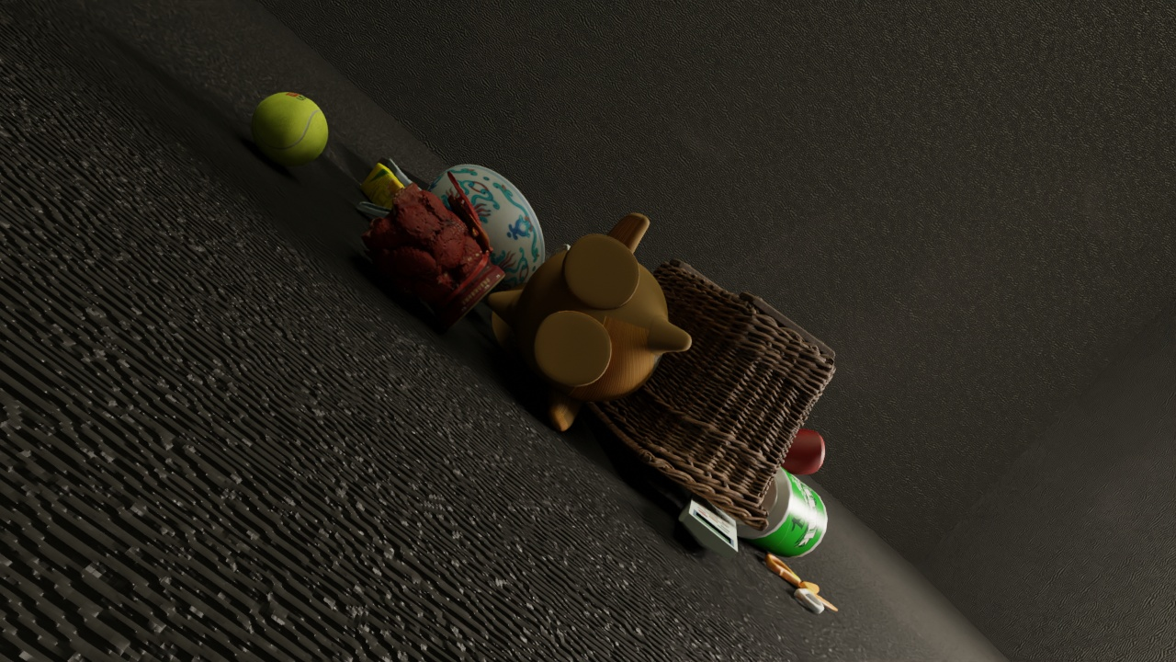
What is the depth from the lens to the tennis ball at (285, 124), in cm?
76.0
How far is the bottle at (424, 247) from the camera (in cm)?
69.5
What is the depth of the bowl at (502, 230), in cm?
82.8
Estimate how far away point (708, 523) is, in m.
0.735
